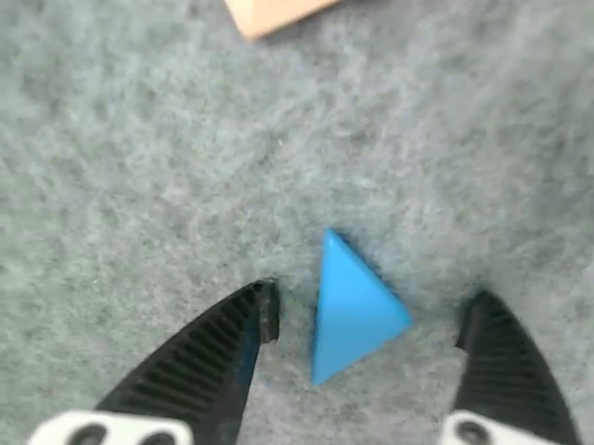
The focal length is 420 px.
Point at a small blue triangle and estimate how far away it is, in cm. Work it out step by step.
Position in the image: (362, 315)
Edge pixels: (317, 305), (409, 314)
Apparent span = sqrt((409 - 317)^2 + (314 - 305)^2) = 92 px
Actual span ≈ 2.5 cm
Distance = focal length * actual span / apparent span = 420 * 2.5 / 92 = 11.4 cm
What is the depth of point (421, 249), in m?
0.110
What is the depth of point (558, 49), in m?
0.087
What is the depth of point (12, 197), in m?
0.106
